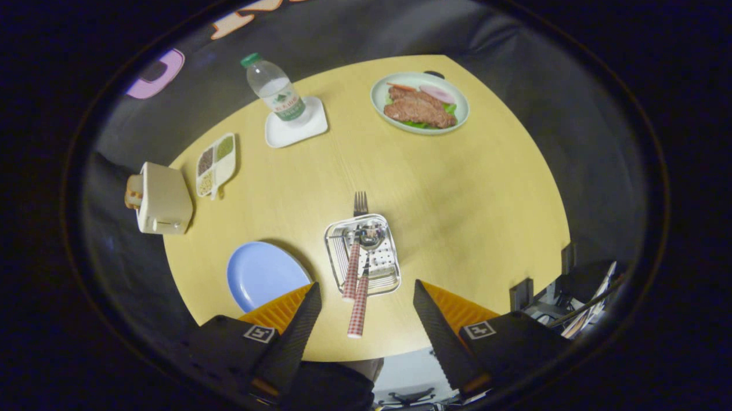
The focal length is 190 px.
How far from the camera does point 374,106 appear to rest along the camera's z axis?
1.057ft

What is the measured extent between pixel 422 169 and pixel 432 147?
5.8 centimetres

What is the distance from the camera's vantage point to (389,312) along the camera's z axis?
0.910ft

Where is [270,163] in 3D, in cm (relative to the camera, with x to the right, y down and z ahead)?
(-20.0, -10.2, 35.6)

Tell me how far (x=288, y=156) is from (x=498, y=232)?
0.438 metres

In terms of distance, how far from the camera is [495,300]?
252mm

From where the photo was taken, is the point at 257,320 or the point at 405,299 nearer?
the point at 257,320

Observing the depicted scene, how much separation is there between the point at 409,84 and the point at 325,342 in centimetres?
66.1

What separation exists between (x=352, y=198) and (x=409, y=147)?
151mm

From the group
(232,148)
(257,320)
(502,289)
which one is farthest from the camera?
(232,148)

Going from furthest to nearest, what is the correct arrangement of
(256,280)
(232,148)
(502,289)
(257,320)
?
1. (232,148)
2. (256,280)
3. (502,289)
4. (257,320)

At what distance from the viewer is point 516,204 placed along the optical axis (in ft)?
0.941

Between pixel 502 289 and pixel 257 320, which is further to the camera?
pixel 502 289

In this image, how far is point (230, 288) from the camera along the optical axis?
0.285 m

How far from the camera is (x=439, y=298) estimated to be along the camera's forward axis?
10.6 centimetres

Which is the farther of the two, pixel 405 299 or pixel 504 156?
pixel 504 156

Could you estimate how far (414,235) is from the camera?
298mm

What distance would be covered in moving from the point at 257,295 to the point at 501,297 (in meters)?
0.488

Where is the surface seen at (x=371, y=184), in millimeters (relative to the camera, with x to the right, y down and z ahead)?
(10, -41, 324)

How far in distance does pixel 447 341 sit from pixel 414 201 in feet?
0.866

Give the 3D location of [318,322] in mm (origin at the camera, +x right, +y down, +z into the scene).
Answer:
(-90, 250, 285)

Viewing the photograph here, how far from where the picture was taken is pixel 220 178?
0.346 metres

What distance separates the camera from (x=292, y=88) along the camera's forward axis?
266 millimetres
